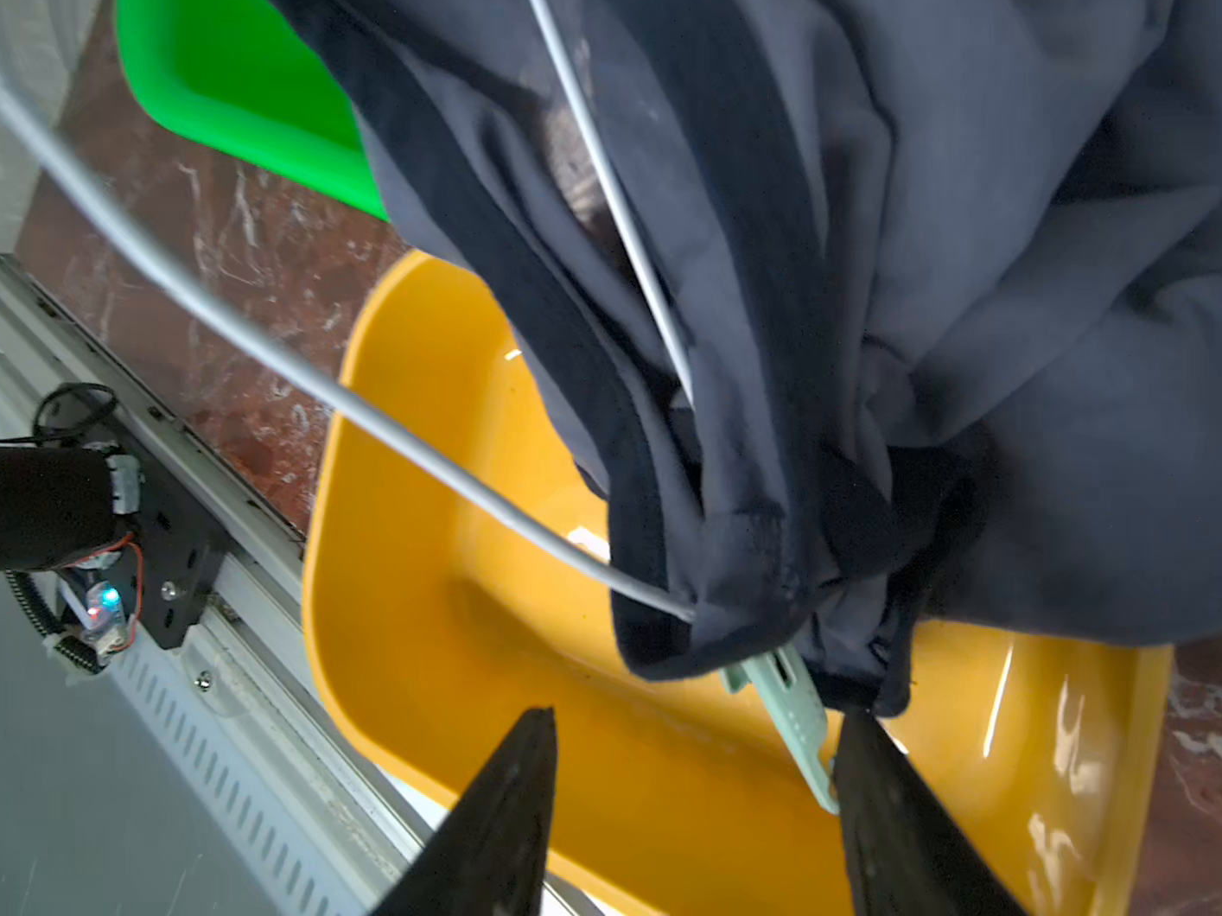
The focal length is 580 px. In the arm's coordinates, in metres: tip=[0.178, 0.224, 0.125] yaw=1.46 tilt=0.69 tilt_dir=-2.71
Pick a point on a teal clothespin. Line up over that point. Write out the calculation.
Teal clothespin: pixel (787, 704)
Spot straight below the gripper: (784, 643)
Gap right in the image ≈ 0.000 m
Gap up in the image ≈ -0.015 m
Image right, in the arm's axes = (cos(yaw), sin(yaw)) = (cos(1.46), sin(1.46)) = (0.111, 0.994)
Image up, in the arm's axes = (-sin(yaw), cos(yaw)) = (-0.994, 0.111)
Move = gap right × image right + gap up × image up = 0.000 × (0.111, 0.994) + (-0.015) × (-0.994, 0.111) = (0.015, -0.002) m
New position = tip + move = (0.178, 0.224) + (0.015, -0.002) = (0.193, 0.222) m
Length of the move = √(0.015² + (-0.002)²) = 0.015 m
Lined up already (within 0.02 m)? 0.015 < 0.02, so yes
